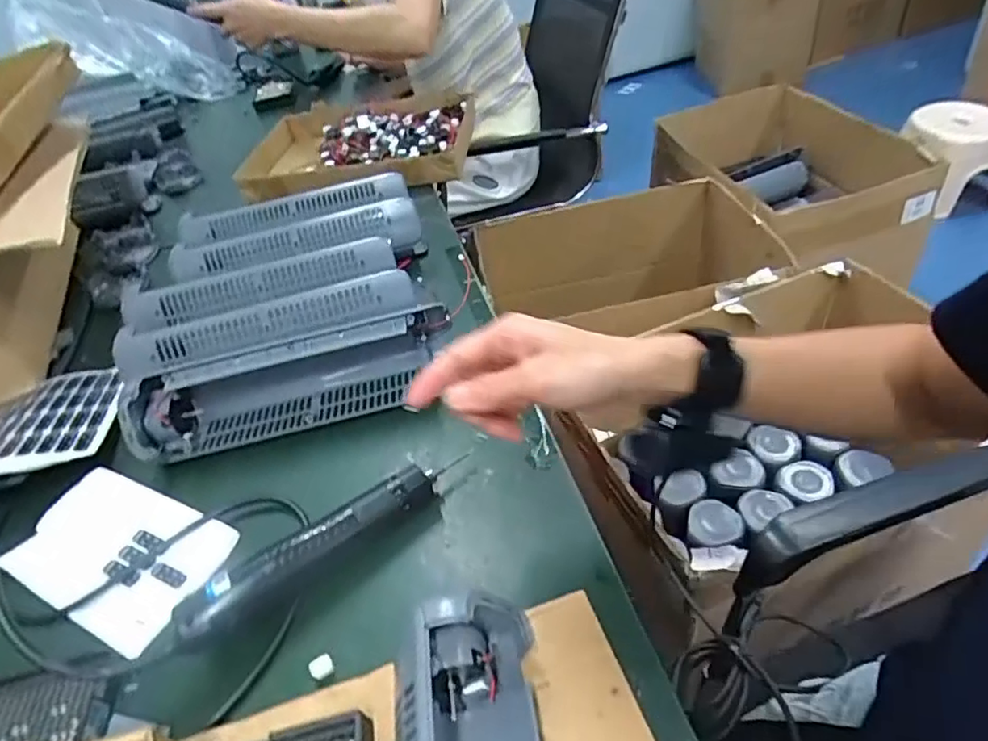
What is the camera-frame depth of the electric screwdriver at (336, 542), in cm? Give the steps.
Opposite edges: (174, 628), (468, 464)
Actual size across the line of sight ≈ 25.6 cm
Size in pixels = √((468 - 174)² + (628 - 464)²) = 337 px
Focal length ≈ 590 px
Depth = focal length × actual size / size in pixels = 590 × 25.6 / 337 = 44.8 cm
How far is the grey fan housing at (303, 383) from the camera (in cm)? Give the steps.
Opposite edges: (118, 415), (447, 328)
Actual size across the line of sight ≈ 32.7 cm
Size in pixels = √((447 - 118)² + (415 - 328)²) = 340 px
Depth = focal length × actual size / size in pixels = 590 × 32.7 / 340 = 56.7 cm
